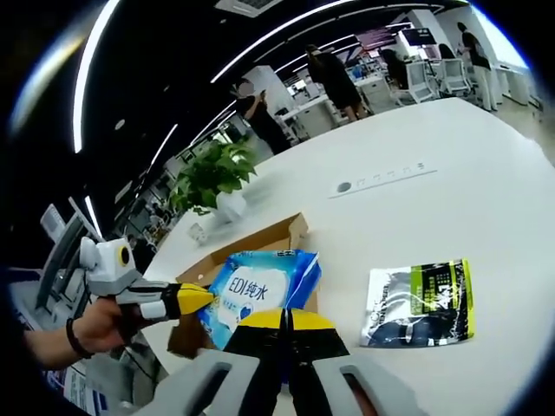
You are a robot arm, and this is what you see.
**What's the distance from my viewpoint to the box at 264,238?**
17.2 inches

**Let me know the depth of the point at 395,237.**
10.9 inches

**From this vantage point, how far off is the pack at 260,290?**
6.0 inches

**How far away from the viewer does the point at 362,100 sit?**
82.9 inches

**Distance between the pack at 260,290 and the box at 264,238 please**
11.3 inches

